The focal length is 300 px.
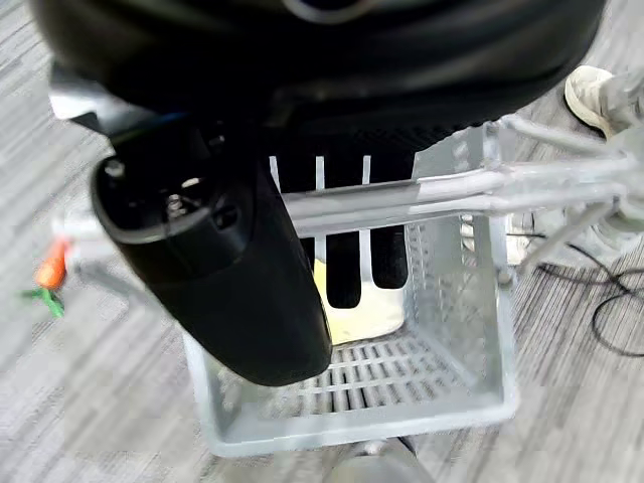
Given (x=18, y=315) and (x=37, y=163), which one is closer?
(x=18, y=315)

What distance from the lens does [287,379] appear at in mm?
94

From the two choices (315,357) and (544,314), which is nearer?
(315,357)

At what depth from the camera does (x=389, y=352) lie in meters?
0.380

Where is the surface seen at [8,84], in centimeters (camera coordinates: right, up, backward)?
(-98.4, 52.5, -92.0)

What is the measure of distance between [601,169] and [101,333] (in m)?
0.799

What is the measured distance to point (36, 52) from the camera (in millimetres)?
971

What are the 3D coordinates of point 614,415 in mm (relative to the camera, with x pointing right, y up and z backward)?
(539, -303, -549)

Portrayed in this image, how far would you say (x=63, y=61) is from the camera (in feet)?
0.147

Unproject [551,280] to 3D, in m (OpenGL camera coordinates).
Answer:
(0.483, -0.061, -0.637)

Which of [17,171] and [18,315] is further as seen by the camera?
[17,171]

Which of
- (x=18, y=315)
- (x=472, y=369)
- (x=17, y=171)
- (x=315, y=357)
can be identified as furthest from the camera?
(x=17, y=171)

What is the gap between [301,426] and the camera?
0.869 ft

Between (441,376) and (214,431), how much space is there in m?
0.221

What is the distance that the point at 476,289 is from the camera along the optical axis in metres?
0.282

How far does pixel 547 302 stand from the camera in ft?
2.041

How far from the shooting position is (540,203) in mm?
161

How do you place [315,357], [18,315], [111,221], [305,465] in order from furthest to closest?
[18,315]
[305,465]
[315,357]
[111,221]

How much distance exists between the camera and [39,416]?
57.8 cm

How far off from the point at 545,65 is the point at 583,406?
74.6 centimetres

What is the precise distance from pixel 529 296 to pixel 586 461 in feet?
0.984

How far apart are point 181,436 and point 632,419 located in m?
0.834

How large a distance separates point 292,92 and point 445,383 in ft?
1.062
